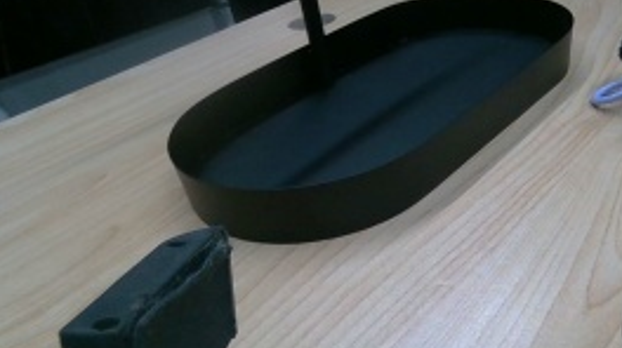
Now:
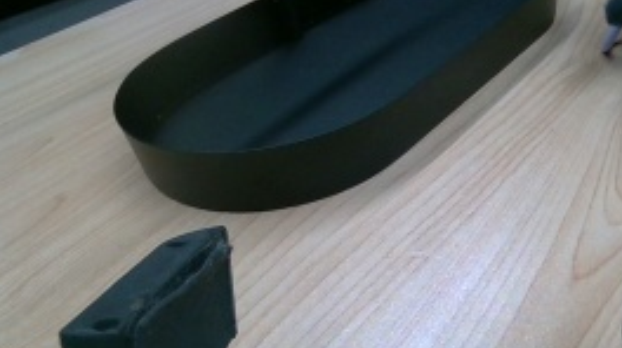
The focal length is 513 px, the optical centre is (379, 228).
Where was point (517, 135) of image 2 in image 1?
[534, 176]
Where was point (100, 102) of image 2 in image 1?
[149, 141]
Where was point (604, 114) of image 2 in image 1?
[615, 157]
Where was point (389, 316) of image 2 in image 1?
[419, 338]
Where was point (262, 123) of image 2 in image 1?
[298, 163]
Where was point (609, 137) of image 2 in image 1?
[619, 179]
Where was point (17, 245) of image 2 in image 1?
[77, 270]
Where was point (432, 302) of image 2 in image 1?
[457, 326]
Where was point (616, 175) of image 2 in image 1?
out of view
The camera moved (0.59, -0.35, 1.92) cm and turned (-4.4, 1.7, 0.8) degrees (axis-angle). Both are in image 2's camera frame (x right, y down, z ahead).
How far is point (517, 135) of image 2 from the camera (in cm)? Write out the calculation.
In image 1: (534, 176)
Lens distortion: small
Without the rotation = (534, 176) rotated by (4.4, -1.7, -0.8) degrees = (518, 134)
Shift in x = 518 - 517 = 1 px, too small to triangulate
Depth by eye ≈ 23.5 cm
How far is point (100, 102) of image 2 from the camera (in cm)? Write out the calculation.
In image 1: (149, 141)
Lens distortion: small
Without the rotation = (149, 141) rotated by (4.4, -1.7, -0.8) degrees = (125, 102)
Shift in x = 125 - 100 = 25 px
Pixels from centre = 125 - 379 = -254 px
Depth = (focal length × move right - pixels from centre × move ahead) / shift = (513 × 0.59 - (-254) × 1.92) / 25 = (302.67 - (-487.68)) / 25 = 790.35 / 25 = 31.6 cm
